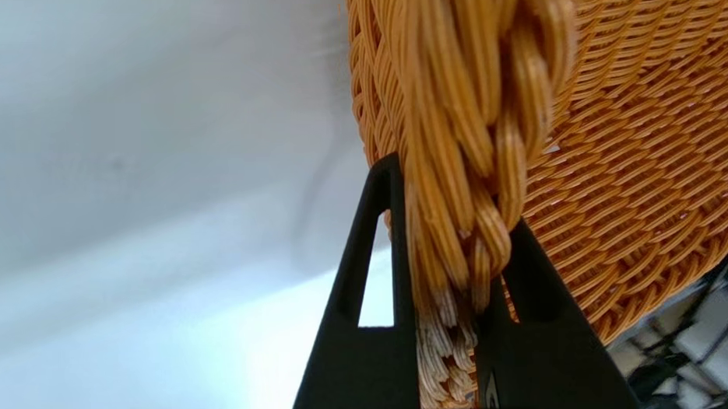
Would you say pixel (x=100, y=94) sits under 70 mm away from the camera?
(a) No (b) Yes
(a)
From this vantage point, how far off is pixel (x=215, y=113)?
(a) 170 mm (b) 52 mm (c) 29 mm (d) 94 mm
(a)
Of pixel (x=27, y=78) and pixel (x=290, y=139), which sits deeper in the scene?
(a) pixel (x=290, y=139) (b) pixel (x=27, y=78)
(a)
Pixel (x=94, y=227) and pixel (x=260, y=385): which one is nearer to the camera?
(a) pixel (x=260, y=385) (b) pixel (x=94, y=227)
(b)
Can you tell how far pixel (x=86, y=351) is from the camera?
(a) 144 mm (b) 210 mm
(b)
